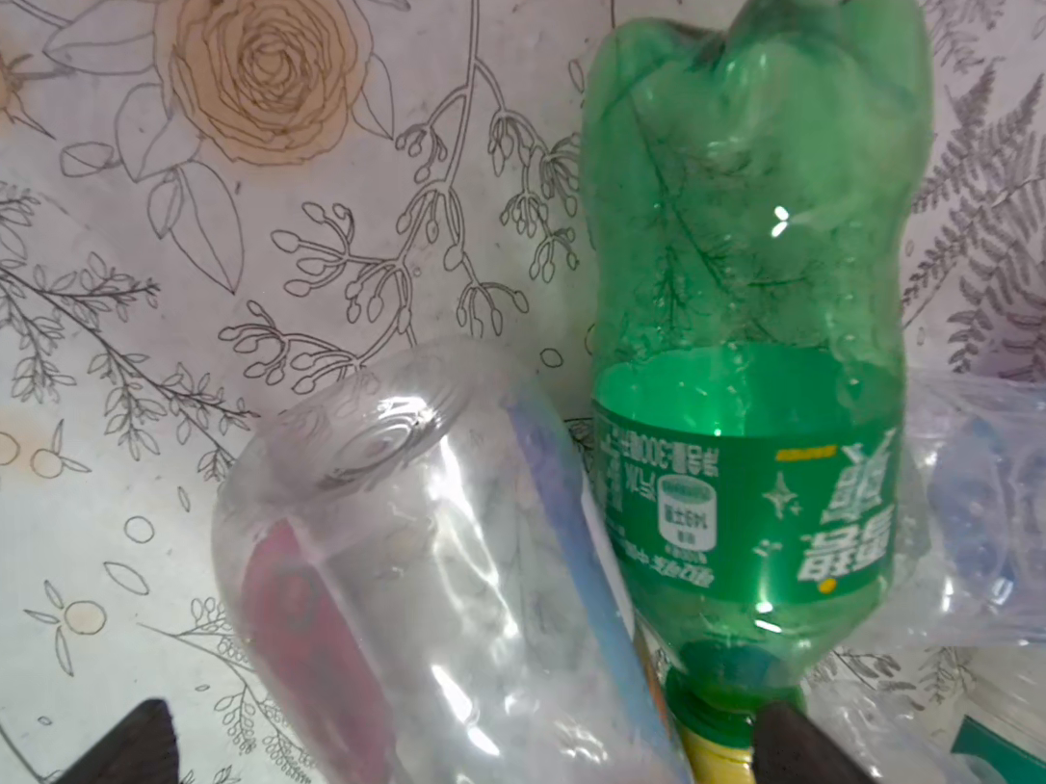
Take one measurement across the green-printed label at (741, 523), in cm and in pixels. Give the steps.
Real size ≈ 3.0 cm
Opposite edges: (737, 601), (746, 437)
Size in the image = √((746 - 737)² + (601 - 437)²) = 164 px
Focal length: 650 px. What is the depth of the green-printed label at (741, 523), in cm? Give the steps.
Depth = focal length × real size / size in the image = 650 × 3.0 / 164 = 11.9 cm
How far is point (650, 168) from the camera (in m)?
0.116
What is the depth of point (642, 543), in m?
0.131
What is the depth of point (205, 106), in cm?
13.1
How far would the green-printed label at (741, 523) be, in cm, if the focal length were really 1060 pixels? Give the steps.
Depth = focal length × real size / size in the image = 1060 × 3.0 / 164 = 19.4 cm
